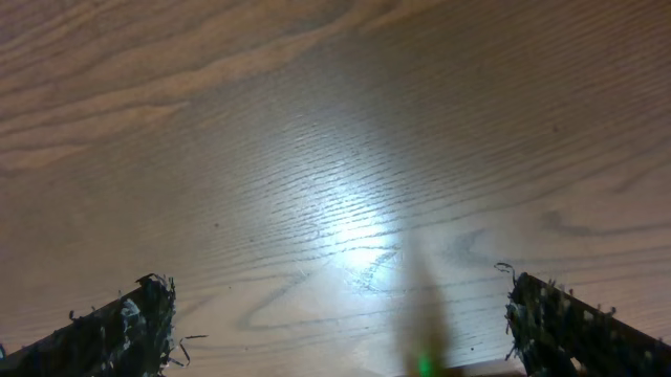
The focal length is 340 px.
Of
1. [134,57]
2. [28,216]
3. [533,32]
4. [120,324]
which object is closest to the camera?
[120,324]

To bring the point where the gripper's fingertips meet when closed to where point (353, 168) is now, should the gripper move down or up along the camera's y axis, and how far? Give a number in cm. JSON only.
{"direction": "up", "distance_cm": 5.0}

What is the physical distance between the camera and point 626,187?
0.856ft

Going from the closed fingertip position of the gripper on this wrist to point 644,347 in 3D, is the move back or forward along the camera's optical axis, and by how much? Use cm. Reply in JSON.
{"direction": "back", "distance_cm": 3.7}

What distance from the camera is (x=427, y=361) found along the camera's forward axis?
0.360 metres

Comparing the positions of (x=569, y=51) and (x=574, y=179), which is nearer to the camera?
(x=569, y=51)

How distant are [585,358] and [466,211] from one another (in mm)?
222

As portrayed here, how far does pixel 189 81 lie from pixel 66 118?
115 millimetres

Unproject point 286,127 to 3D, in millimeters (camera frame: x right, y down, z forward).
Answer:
(-35, -46, 264)

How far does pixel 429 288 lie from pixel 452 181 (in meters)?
0.110

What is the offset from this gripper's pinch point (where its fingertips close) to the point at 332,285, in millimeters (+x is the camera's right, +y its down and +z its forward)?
(1, 60, 232)

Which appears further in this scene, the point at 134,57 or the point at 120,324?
the point at 134,57

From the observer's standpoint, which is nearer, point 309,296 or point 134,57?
point 134,57

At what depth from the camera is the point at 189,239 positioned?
12.55 inches

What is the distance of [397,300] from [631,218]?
20.5 centimetres

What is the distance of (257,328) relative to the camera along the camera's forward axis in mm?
361

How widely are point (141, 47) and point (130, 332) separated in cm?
23.7

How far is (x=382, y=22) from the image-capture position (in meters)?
0.227

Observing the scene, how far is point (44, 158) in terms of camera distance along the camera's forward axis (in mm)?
295

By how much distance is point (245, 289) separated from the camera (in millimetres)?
339

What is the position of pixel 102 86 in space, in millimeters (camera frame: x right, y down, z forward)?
(-180, -79, 263)

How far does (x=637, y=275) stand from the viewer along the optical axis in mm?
293

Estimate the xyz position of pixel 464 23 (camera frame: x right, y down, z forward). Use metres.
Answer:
(0.088, -0.108, 0.223)

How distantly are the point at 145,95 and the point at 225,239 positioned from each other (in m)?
0.138

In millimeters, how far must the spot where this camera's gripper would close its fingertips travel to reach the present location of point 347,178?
188

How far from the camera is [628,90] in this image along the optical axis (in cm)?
23.2

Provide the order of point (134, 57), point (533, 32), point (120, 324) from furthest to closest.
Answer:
point (134, 57) → point (533, 32) → point (120, 324)
